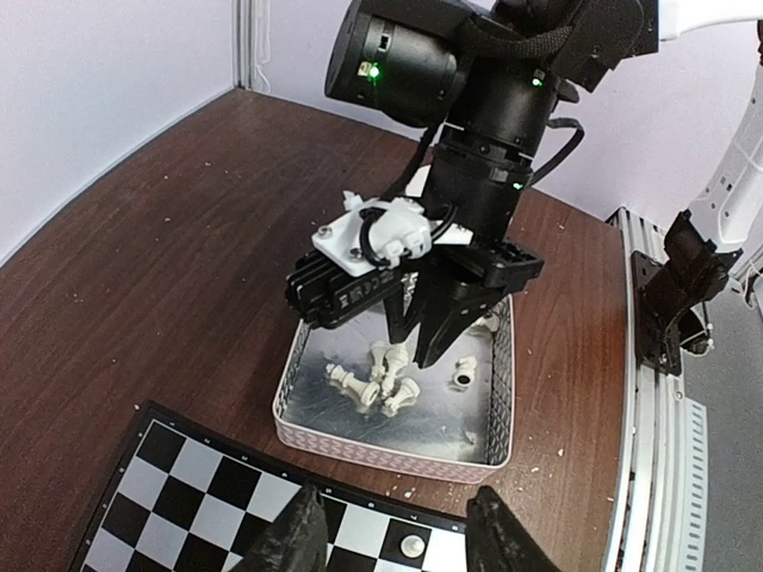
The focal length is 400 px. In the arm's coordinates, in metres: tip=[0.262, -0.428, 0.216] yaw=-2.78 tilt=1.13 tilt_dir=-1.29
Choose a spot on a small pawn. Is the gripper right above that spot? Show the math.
Small pawn: at (409, 390)
Going straight down, the gripper lands at: (353, 550)
Offset right in the picture ≈ 0.041 m
Offset up in the picture ≈ 0.130 m
Picture right, in the arm's axes = (cos(yaw), sin(yaw)) = (cos(-2.78), sin(-2.78)) = (-0.935, -0.354)
Picture up, in the arm's axes = (-sin(yaw), cos(yaw)) = (0.354, -0.935)
Move = offset right × picture right + offset up × picture up = 0.041 × (-0.935, -0.354) + 0.130 × (0.354, -0.935) = (0.008, -0.136) m
New position = tip + move = (0.262, -0.428) + (0.008, -0.136) = (0.270, -0.564) m
Distance to move = √(0.008² + (-0.136)²) = 0.136 m
Lined up (within 0.02 m)? 0.136 ≥ 0.02, so no
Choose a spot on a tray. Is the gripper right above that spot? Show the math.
Tray: at (451, 435)
Going straight down, the gripper lands at: (353, 550)
Offset right in the picture ≈ 0.076 m
Offset up in the picture ≈ 0.095 m
Picture right, in the arm's axes = (cos(yaw), sin(yaw)) = (cos(-2.78), sin(-2.78)) = (-0.935, -0.354)
Picture up, in the arm's axes = (-sin(yaw), cos(yaw)) = (0.354, -0.935)
Move = offset right × picture right + offset up × picture up = 0.076 × (-0.935, -0.354) + 0.095 × (0.354, -0.935) = (-0.037, -0.116) m
New position = tip + move = (0.262, -0.428) + (-0.037, -0.116) = (0.225, -0.544) m
Distance to move = √((-0.037)² + (-0.116)²) = 0.122 m
Lined up (within 0.02 m)? 0.122 ≥ 0.02, so no
